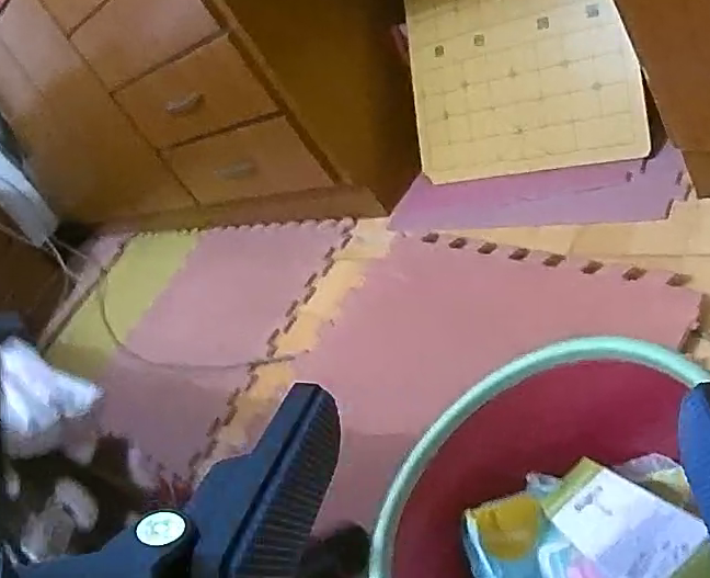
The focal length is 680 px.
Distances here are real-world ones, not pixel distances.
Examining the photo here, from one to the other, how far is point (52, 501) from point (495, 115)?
3.008 ft

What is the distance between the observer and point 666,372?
1.196 ft

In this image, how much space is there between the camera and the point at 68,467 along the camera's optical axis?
1.184 ft

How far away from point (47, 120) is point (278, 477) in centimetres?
192.5

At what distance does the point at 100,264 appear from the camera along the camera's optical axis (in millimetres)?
2073

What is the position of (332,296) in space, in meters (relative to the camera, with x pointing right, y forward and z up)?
(-0.038, 1.147, -0.013)

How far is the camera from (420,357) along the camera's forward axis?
90.1 centimetres

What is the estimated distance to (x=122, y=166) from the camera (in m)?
1.668

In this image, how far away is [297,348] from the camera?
3.629ft

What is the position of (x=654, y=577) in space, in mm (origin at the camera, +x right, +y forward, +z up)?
(125, 260, -132)

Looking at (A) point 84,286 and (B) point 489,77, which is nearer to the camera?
(B) point 489,77

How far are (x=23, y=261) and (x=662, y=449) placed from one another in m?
2.032

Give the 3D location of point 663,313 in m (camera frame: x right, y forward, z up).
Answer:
(0.333, 0.682, -0.031)

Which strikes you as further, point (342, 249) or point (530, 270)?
point (342, 249)

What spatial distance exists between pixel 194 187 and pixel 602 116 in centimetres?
94.2

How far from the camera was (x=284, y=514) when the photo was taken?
0.098m

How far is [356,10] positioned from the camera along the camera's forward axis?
115.0 centimetres

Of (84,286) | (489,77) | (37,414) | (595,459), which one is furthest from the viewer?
(84,286)

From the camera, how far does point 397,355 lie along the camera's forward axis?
3.048 feet

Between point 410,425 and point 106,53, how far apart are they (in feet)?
3.190

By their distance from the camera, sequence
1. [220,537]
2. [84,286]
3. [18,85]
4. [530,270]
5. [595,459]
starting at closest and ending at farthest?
[220,537] < [595,459] < [530,270] < [18,85] < [84,286]

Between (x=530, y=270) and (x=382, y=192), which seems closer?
(x=530, y=270)

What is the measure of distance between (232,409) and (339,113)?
0.529 metres
